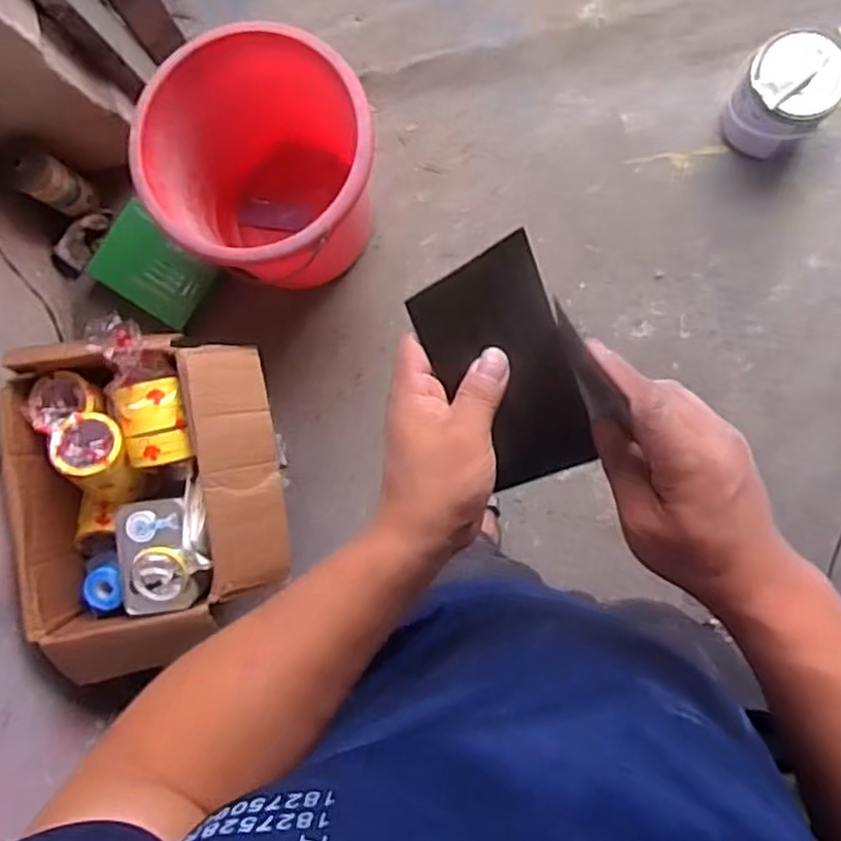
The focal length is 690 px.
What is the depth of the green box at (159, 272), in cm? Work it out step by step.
Endpoints: (105, 233), (204, 298)
True span ~ 23.1 cm
Span in pixels = sqrt((204 - 105)**2 + (298 - 233)**2) = 118 px
Depth = focal length * true span / span in pixels = 690 * 23.1 / 118 = 135.1 cm
